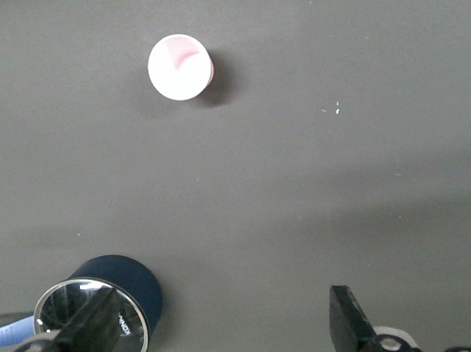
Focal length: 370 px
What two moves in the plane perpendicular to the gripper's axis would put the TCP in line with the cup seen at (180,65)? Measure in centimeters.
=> 8.4 to the left and 18.0 up
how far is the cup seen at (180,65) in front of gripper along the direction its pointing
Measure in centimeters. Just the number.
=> 35.0
